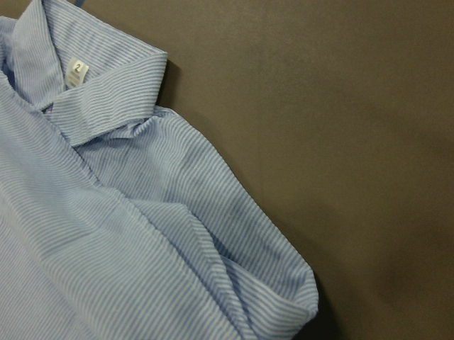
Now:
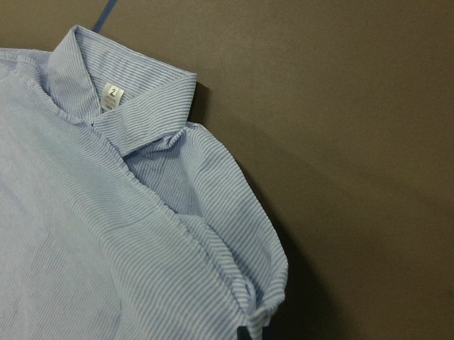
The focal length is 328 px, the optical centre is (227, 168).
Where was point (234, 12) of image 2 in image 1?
out of view
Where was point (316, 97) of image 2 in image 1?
[339, 86]
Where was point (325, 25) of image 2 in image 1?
out of view
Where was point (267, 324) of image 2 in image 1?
out of view
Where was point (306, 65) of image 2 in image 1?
[330, 45]
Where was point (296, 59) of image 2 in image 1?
[318, 37]
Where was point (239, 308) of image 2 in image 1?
out of view
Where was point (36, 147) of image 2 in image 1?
out of view
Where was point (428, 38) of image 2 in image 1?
out of view
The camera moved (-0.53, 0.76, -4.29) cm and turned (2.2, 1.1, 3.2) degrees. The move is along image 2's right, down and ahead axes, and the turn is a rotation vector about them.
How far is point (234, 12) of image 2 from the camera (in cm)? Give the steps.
Same point in image 1: out of view, so can't triangulate
Depth by eye ≈ 26.6 cm
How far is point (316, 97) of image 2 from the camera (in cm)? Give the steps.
Same point in image 1: (339, 86)
Lens distortion: small
Without the rotation = (339, 86) rotated by (-2.2, -1.1, -3.2) degrees = (327, 94)
Shift in x = 327 - 316 = 11 px
Pixels from centre = 327 - 227 = 100 px
Depth = (focal length × move right - pixels from centre × move ahead) / shift = (328 × (-0.53) - 100 × (-4.29)) / 11 = (-173.84 - (-429)) / 11 = 255.16 / 11 = 23.2 cm
